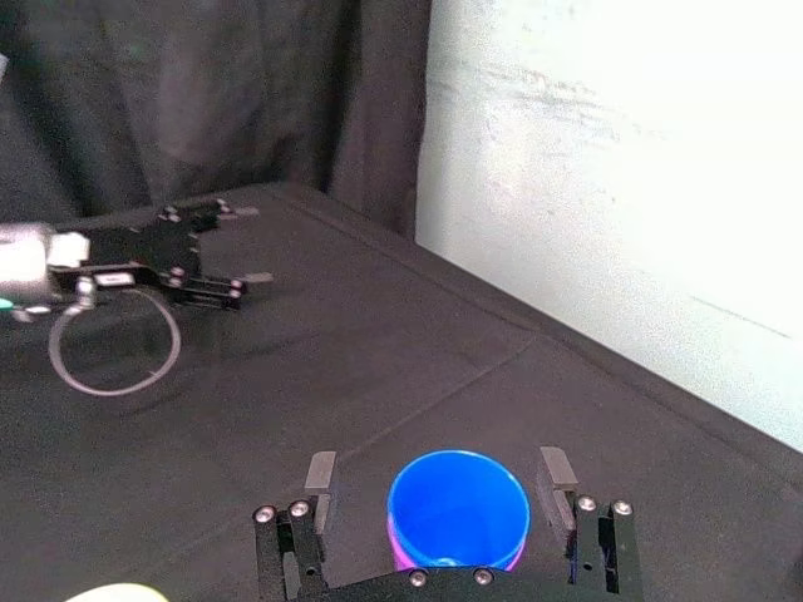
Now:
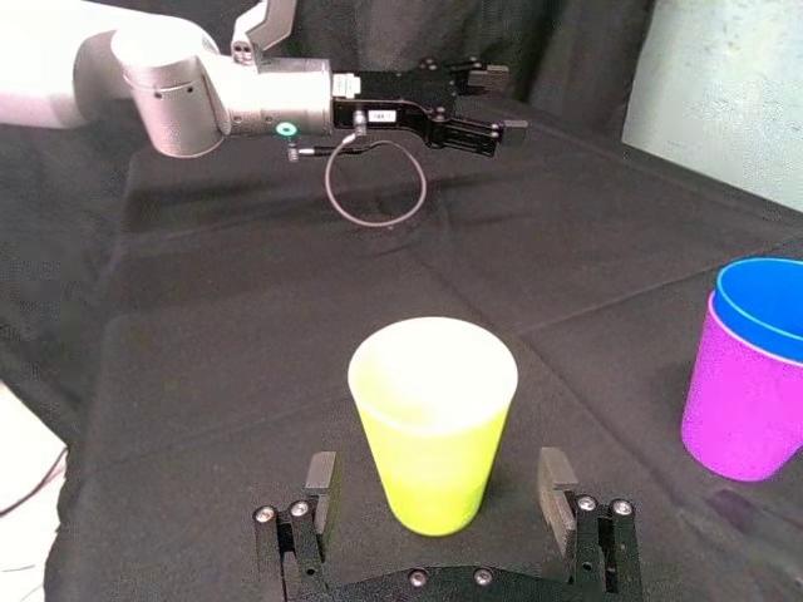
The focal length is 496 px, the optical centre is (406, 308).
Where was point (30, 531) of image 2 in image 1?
out of view
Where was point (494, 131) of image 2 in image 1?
[236, 289]
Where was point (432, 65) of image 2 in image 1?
[173, 215]
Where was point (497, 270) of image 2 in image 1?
[260, 418]
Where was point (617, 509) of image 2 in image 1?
on the gripper
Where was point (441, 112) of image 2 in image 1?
[176, 274]
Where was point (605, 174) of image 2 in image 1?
[384, 279]
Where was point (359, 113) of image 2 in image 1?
[85, 281]
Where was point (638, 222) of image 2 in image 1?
[405, 337]
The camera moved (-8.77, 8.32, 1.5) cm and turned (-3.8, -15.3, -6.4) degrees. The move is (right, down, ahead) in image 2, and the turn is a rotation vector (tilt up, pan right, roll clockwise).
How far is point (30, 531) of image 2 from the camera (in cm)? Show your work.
Match in image 1: out of view, so can't triangulate
Estimated depth ≈ 99.5 cm
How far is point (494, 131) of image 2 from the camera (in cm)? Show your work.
Match in image 1: (236, 289)
Lens distortion: small
Corrected for the turn = (236, 289) rotated by (3.8, 15.3, 6.4) degrees = (379, 247)
Parallax in y = 247 - 131 = 116 px
Pixels from centre = 247 - 308 = -61 px
Depth = (focal length * move down - pixels from centre * move ahead) / parallax = (496 * 8.32 - (-61) * 1.5) / 116 = (4126.72 - (-91.5)) / 116 = 4218.22 / 116 = 36.4 cm
